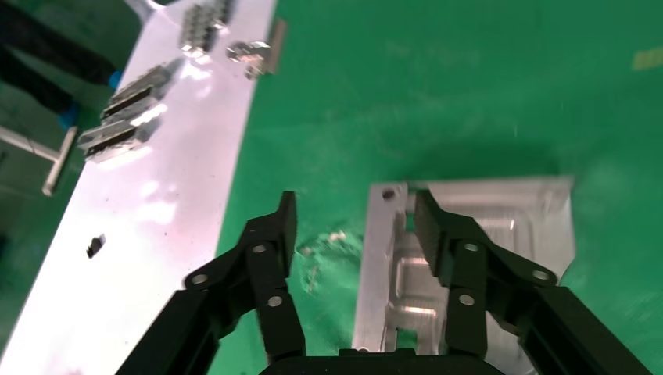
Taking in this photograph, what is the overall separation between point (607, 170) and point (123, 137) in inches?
26.69

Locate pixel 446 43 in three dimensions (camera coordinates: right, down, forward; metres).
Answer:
(0.094, -0.122, 0.279)

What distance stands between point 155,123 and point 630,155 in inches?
25.99

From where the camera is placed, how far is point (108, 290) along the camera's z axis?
48.8 cm

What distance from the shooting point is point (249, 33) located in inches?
24.34

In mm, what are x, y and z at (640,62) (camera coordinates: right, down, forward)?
(194, -81, 212)

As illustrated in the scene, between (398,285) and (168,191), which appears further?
(168,191)

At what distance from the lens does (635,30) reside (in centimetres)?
22.2

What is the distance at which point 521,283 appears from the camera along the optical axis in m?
0.102

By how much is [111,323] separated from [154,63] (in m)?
0.525

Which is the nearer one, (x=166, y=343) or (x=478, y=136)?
(x=166, y=343)

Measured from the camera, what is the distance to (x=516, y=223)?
19.9cm

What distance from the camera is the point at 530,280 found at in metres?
0.100

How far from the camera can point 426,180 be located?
0.771 feet

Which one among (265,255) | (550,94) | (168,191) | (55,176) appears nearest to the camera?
(265,255)

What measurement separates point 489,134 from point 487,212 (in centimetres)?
5.8

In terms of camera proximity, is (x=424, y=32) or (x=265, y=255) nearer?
(x=265, y=255)

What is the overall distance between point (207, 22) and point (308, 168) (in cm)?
55.1

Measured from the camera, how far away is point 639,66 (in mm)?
211

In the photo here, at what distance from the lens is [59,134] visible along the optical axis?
248.5cm

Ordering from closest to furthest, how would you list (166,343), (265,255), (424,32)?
(166,343), (265,255), (424,32)

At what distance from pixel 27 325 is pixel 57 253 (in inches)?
4.49

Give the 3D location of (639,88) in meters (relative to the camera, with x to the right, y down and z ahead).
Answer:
(0.188, -0.063, 0.206)
